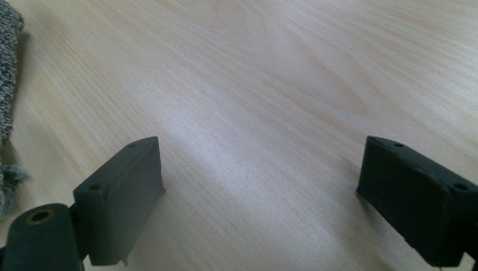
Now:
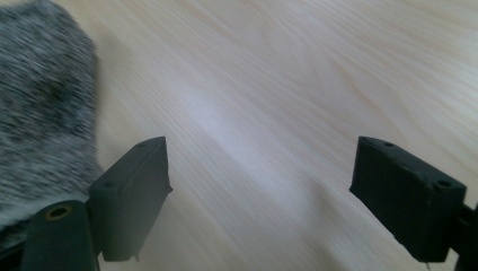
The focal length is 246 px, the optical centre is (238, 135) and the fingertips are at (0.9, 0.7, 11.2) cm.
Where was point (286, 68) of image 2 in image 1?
[238, 40]
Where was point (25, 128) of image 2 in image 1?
out of view
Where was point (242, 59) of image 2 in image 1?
[190, 32]
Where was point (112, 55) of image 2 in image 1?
[46, 32]
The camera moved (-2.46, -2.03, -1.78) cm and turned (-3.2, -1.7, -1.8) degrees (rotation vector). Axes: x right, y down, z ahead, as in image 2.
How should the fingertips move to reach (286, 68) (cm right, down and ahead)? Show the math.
Same point in image 1: (238, 40)
Lens distortion: small
With the camera's turn undone = (238, 40) rotated by (3.2, 1.7, 1.8) degrees = (249, 24)
Disparity in y = 24 - 68 = -44 px
Pixels from centre = 24 - 135 = -111 px
Depth = (focal length * move down - pixels from centre * move ahead) / disparity = (246 * (-2.03) - (-111) * (-1.78)) / (-44) = (-499.38 - 197.58) / (-44) = -696.96 / (-44) = 15.8 cm
Right of the camera = (x - centre x) * depth / focal length = (286 - 238) * 15.8 / 246 = 3.1 cm
Down from the camera = (y - centre y) * depth / focal length = (68 - 135) * 15.8 / 246 = -4.3 cm
Offset = (right, down, depth) - fingertips = (3.1, -4.3, 15.8) - (0.9, 0.7, 11.2) = (2.2, -5.0, 4.6) cm
Would closing now pinch that exact spot? no
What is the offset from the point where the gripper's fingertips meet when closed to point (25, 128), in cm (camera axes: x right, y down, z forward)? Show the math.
Same point in image 1: out of view, so can't triangulate
Depth by eye ≈ 11.8 cm
Right of the camera ≈ -10.4 cm
Down from the camera ≈ -0.3 cm
Offset = (right, down, depth) - fingertips = (-10.4, -0.3, 11.8) - (0.9, 0.7, 11.2) = (-11.3, -1.0, 0.6) cm
Would closing now pinch that exact spot? no
